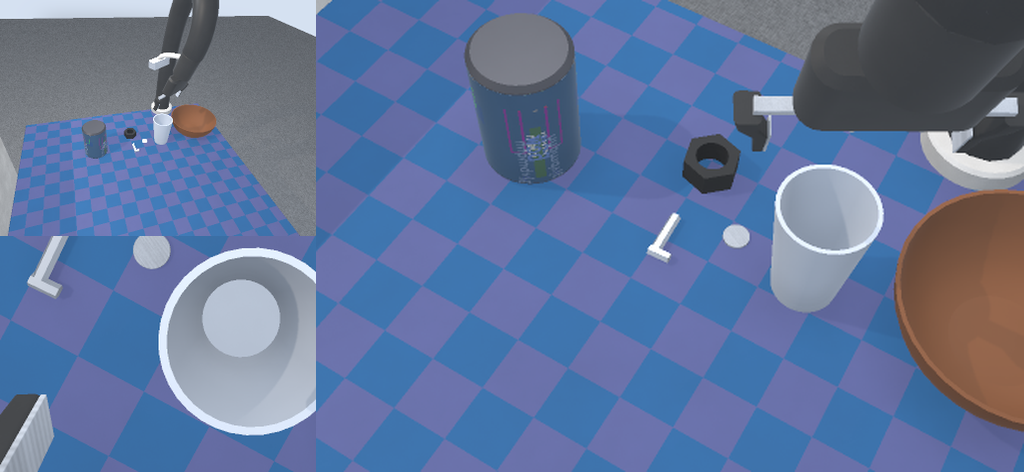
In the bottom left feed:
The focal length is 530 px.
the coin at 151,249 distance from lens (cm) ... 28.3
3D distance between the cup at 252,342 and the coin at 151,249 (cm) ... 7.3
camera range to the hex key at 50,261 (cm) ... 28.5
